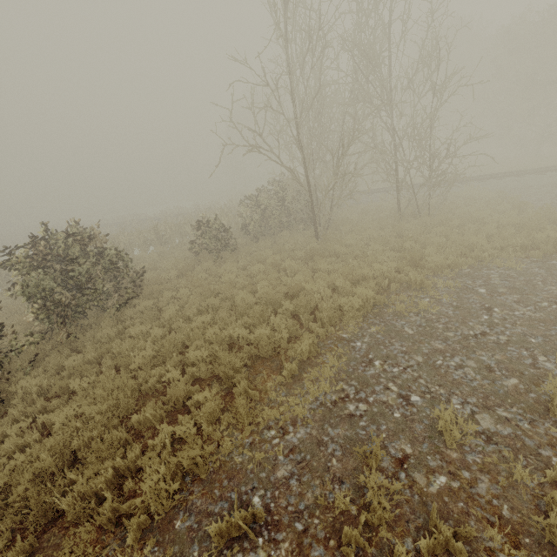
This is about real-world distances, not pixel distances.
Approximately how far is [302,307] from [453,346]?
11.8 feet

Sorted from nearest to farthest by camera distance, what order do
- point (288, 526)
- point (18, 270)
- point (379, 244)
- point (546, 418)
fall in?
point (288, 526), point (546, 418), point (18, 270), point (379, 244)

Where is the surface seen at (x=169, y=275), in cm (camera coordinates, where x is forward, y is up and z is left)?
(1236, 14, 485)

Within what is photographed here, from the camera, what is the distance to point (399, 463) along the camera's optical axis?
3.94 m

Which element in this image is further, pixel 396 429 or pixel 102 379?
pixel 102 379

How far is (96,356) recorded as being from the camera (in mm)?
7613

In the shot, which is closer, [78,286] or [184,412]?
[184,412]

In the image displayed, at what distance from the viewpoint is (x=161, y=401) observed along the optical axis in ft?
19.3

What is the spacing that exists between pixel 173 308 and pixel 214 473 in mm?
5452

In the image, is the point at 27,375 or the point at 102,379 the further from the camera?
the point at 27,375

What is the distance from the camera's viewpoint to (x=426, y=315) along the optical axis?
7074 millimetres

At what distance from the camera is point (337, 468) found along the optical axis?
402 cm

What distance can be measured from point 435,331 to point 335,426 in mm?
3463

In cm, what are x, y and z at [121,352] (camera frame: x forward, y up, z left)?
(761, -201, 429)

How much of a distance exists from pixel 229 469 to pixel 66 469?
262 centimetres

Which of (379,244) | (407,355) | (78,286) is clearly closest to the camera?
(407,355)

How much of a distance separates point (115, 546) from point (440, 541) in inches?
154

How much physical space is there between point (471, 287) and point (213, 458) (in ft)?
25.8

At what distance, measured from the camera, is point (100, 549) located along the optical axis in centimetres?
361

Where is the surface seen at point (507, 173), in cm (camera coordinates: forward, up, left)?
(1973, 743, -1625)

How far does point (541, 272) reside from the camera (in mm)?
8008

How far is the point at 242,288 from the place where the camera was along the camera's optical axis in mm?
10508
